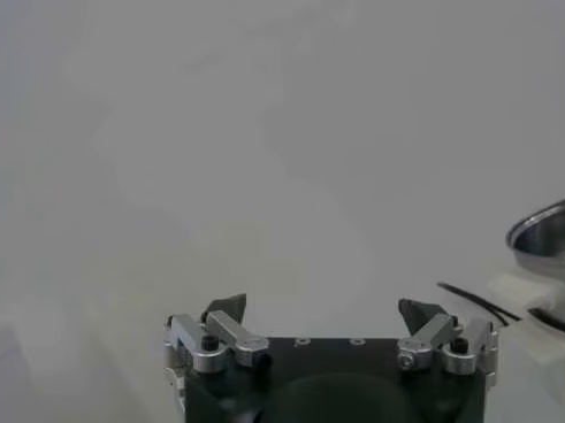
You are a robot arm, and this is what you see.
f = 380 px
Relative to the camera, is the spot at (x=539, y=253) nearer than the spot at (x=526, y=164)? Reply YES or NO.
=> YES
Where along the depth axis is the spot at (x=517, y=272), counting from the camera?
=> approx. 38.2 centimetres
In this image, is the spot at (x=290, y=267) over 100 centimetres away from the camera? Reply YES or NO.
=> NO
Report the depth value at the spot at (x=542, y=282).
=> approx. 34.6 centimetres
